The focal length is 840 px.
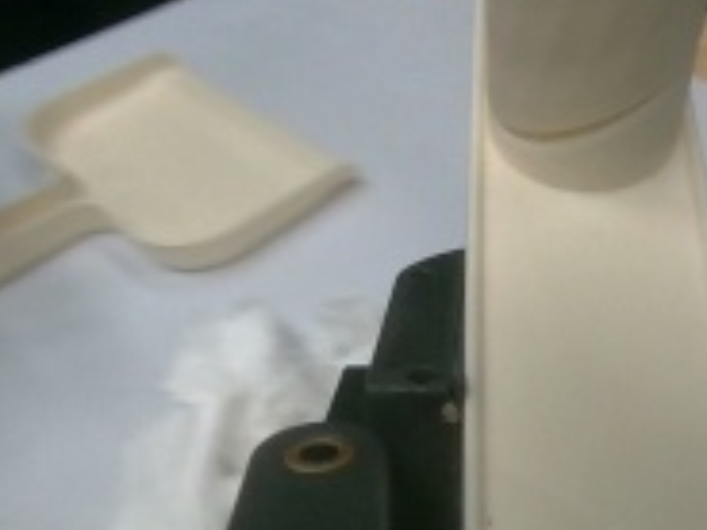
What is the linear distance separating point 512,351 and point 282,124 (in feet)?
1.308

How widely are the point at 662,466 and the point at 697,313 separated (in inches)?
0.70

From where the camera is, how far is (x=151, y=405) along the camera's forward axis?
339 millimetres

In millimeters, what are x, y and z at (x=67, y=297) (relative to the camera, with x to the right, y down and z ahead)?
(-124, 15, 394)

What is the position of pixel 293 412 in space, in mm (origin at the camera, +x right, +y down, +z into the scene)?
(-21, 56, 322)

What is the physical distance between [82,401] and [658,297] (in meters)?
0.303

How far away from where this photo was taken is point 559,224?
8.9 centimetres

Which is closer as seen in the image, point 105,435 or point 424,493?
point 424,493

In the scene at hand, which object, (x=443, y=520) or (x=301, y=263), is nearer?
(x=443, y=520)

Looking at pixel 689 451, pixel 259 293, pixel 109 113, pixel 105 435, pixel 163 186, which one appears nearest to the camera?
pixel 689 451

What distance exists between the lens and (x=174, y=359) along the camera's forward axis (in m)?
0.355

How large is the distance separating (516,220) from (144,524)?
0.247 m

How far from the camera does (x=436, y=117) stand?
45.0 cm

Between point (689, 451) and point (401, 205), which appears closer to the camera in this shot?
point (689, 451)

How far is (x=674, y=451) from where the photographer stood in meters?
0.072

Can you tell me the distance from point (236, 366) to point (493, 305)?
26.5 centimetres

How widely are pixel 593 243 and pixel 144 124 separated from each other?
1.417 ft

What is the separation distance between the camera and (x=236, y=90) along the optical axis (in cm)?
50.2

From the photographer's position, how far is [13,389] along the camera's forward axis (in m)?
0.358

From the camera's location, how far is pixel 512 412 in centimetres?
7.7

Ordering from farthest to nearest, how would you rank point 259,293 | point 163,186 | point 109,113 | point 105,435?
point 109,113
point 163,186
point 259,293
point 105,435

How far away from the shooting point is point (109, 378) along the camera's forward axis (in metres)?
0.355

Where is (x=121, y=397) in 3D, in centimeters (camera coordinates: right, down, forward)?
(-8.9, 5.2, 34.6)
